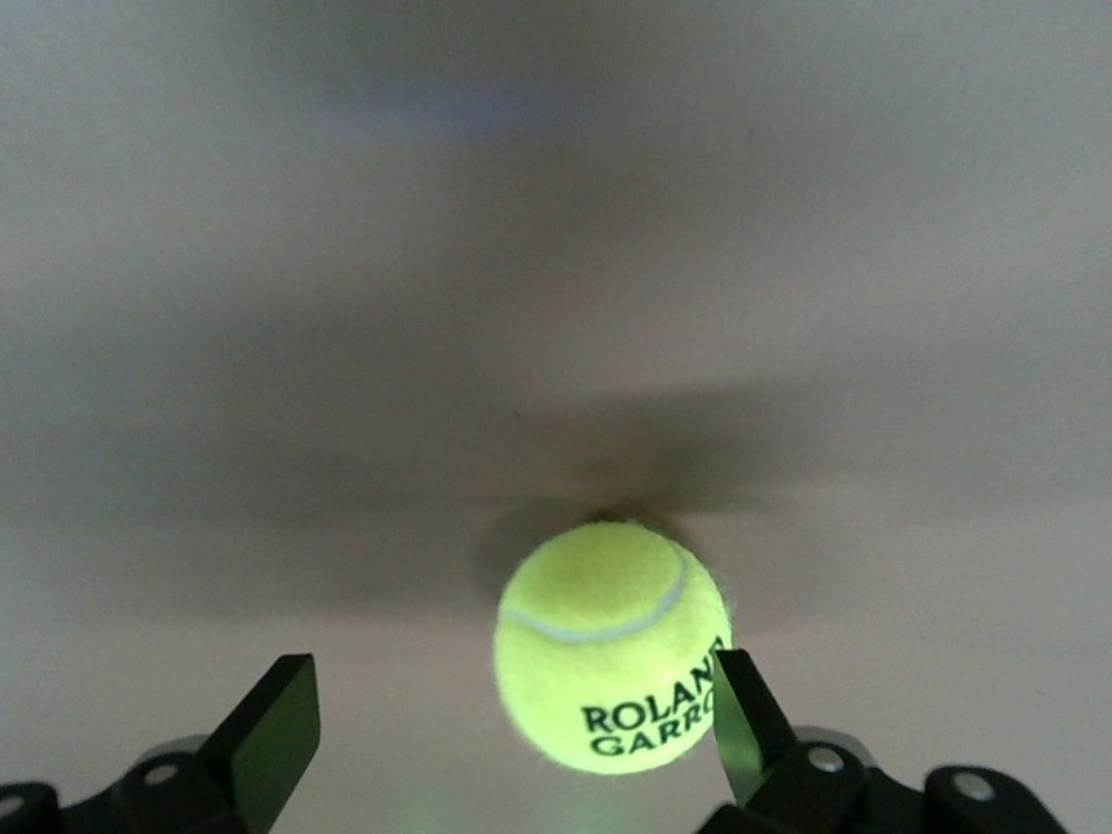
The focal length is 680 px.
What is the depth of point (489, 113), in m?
0.13
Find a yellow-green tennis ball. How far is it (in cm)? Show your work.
Position in the image: (612, 629)
Endpoints: (582, 768), (636, 526)
Apparent span = √((636 - 582)² + (768 - 526)²) = 248 px
Real span ≈ 5.9 cm
Depth = focal length × real span / apparent span = 680 × 5.9 / 248 = 16.2 cm
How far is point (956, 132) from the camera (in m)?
0.13
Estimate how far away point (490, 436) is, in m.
0.18
